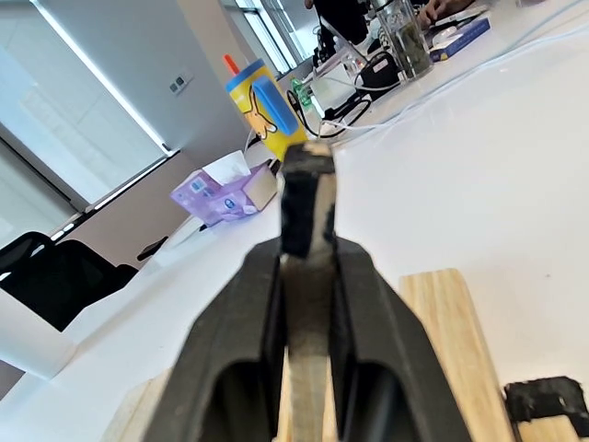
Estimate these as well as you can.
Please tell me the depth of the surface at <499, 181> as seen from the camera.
22 centimeters.
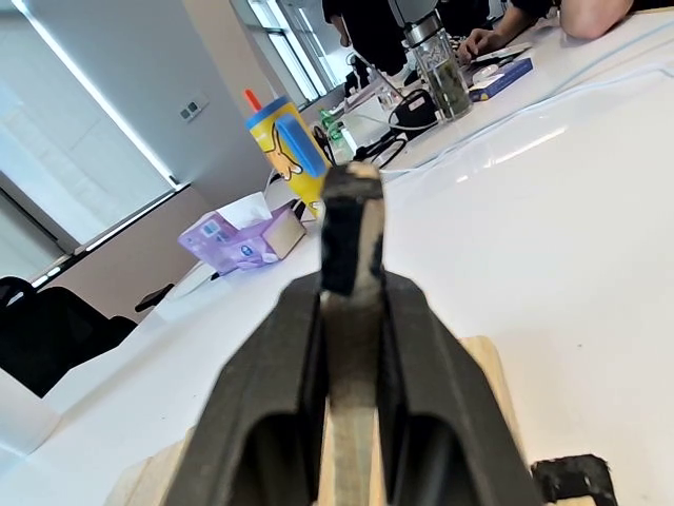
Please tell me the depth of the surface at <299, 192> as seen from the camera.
54 centimeters.
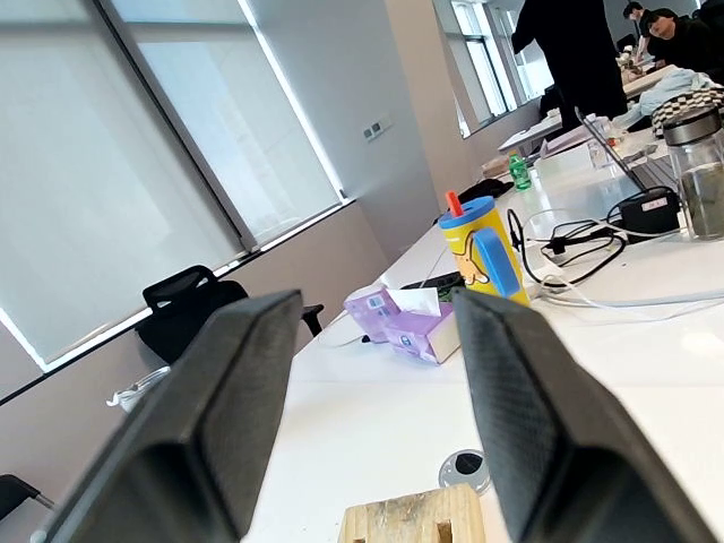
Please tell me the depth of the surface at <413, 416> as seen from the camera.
46 centimeters.
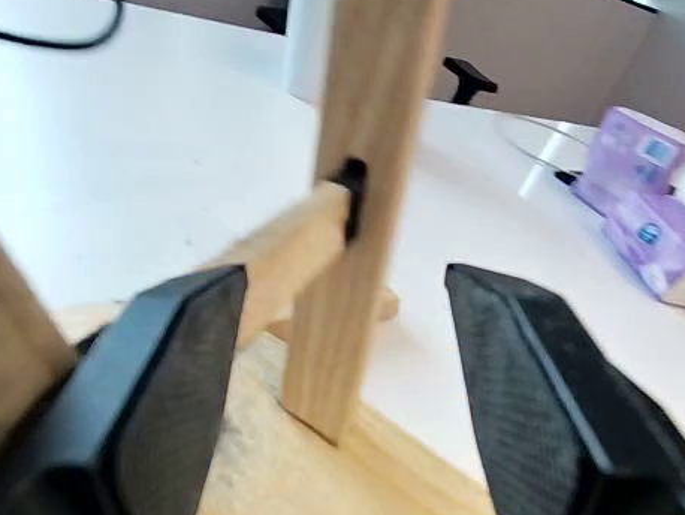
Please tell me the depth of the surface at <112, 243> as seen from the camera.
29 centimeters.
